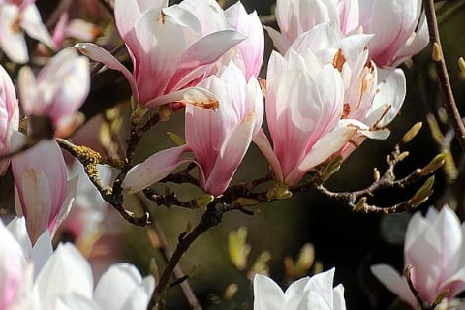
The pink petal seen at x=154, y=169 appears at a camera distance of 113.3 cm.
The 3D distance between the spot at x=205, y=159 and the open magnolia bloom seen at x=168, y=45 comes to 9.7 cm.
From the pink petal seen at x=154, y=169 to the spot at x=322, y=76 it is 14.5 cm.
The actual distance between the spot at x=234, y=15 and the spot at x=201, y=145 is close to 11.0 cm.
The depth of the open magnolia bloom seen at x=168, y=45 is 111.5 cm.
